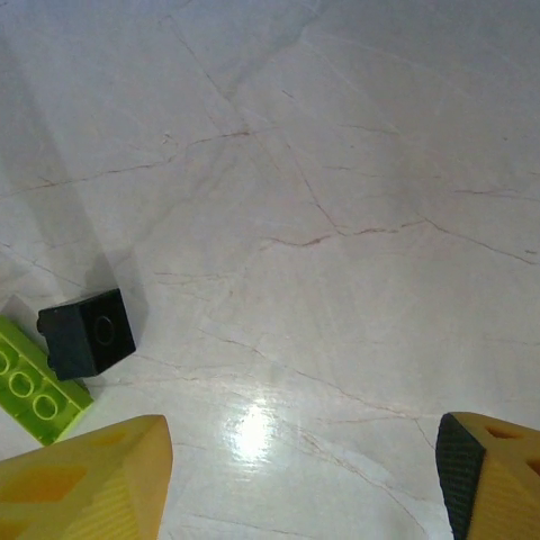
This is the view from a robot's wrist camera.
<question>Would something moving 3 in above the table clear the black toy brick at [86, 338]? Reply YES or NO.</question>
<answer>YES</answer>
